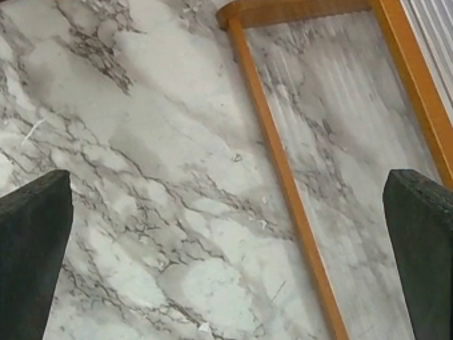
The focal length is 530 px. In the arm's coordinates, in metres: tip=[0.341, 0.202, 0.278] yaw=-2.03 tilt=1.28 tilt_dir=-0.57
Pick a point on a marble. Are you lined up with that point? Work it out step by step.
Marble: pixel (187, 326)
Going straight down, the gripper lands at: (114, 267)
Error right in the image ≈ 0.055 m
Error up in the image ≈ -0.040 m
Image right, in the arm's axes = (cos(yaw), sin(yaw)) = (cos(-2.03), sin(-2.03)) = (-0.443, -0.896)
Image up, in the arm's axes = (-sin(yaw), cos(yaw)) = (0.896, -0.443)
Move = error right * image right + error up * image up = 0.055 * (-0.443, -0.896) + (-0.040) * (0.896, -0.443) = (-0.060, -0.032) m
New position = tip + move = (0.341, 0.202) + (-0.060, -0.032) = (0.281, 0.170) m
Distance to move = sqrt((-0.060)^2 + (-0.032)^2) = 0.068 m
Lined up (within 0.02 m)? 0.068 >= 0.02, so no
